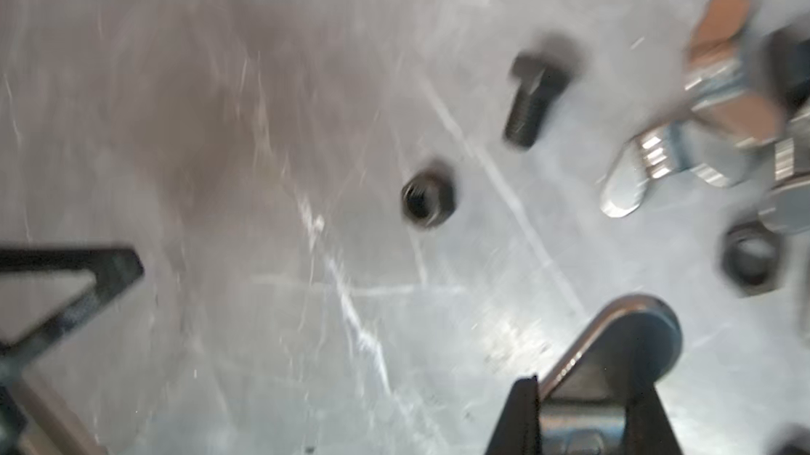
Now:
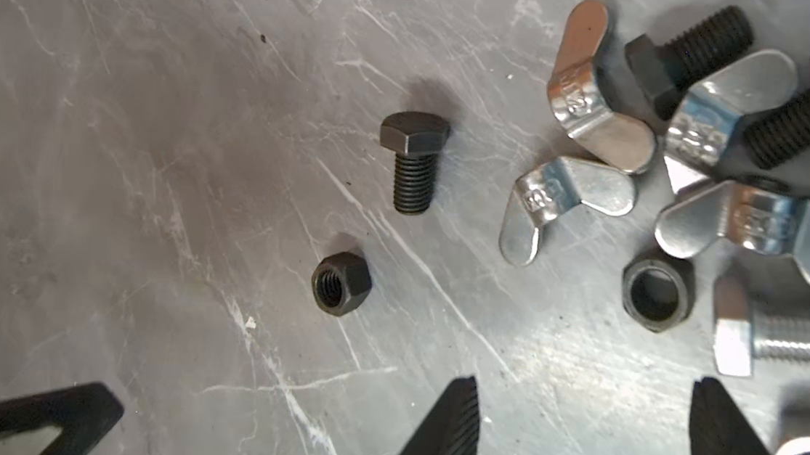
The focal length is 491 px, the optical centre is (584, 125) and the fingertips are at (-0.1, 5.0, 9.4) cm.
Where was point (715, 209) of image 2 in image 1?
out of view
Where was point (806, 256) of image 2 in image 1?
out of view
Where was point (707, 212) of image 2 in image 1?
out of view
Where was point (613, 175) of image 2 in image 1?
[731, 149]
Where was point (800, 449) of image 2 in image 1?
out of view
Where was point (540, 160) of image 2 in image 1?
[657, 123]
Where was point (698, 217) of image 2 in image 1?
[806, 200]
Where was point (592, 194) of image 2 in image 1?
[706, 161]
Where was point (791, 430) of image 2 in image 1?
out of view
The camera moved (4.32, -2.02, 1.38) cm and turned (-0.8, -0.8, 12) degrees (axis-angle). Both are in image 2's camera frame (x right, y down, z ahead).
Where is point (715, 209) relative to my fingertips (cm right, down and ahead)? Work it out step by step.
Match in image 1: out of view, so can't triangulate
Estimated depth ≈ 13.7 cm
Right of the camera ≈ 3.7 cm
Down from the camera ≈ 2.2 cm
Offset = (right, down, depth) − fingertips = (3.7, 2.2, 13.7) − (-0.1, 5.0, 9.4) = (3.8, -2.8, 4.3) cm
Between the fingers? no
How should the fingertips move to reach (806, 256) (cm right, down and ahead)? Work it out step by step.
Match in image 1: out of view, so can't triangulate
Estimated depth ≈ 13.3 cm
Right of the camera ≈ 6.0 cm
Down from the camera ≈ 3.3 cm
Offset = (right, down, depth) − fingertips = (6.0, 3.3, 13.3) − (-0.1, 5.0, 9.4) = (6.1, -1.7, 3.9) cm
Between the fingers? no
